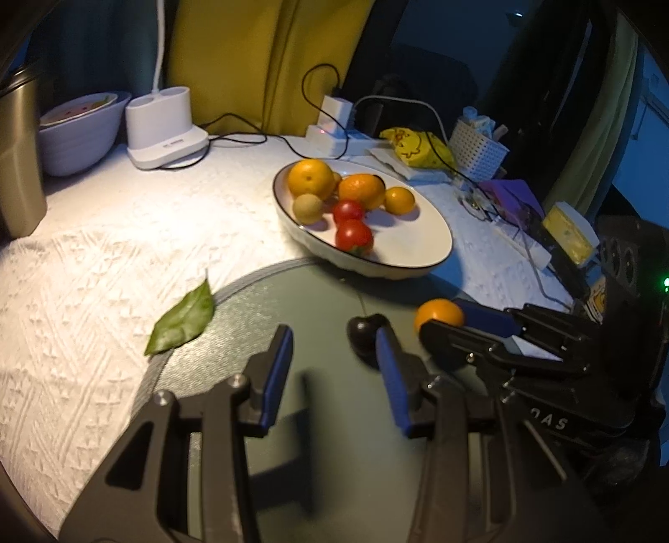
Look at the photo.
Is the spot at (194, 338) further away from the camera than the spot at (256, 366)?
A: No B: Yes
B
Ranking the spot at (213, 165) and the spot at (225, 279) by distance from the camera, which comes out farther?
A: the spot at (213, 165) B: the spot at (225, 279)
A
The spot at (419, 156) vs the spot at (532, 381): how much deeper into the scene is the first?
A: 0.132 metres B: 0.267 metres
B
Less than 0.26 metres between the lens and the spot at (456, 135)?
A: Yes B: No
B
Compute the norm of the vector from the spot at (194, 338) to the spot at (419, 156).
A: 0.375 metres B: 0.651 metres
A
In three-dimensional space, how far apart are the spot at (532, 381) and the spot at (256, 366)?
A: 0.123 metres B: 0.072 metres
A
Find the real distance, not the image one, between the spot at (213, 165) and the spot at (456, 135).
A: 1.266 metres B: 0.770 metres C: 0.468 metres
C
